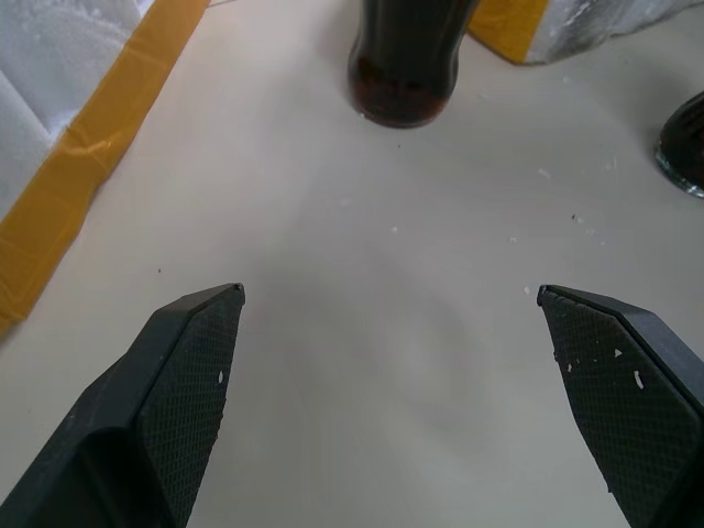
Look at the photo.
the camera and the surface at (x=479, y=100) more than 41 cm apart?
nope
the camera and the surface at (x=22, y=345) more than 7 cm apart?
yep
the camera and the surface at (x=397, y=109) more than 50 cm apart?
nope
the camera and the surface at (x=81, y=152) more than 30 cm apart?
nope
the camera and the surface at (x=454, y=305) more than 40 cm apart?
nope
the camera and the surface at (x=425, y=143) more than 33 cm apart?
nope
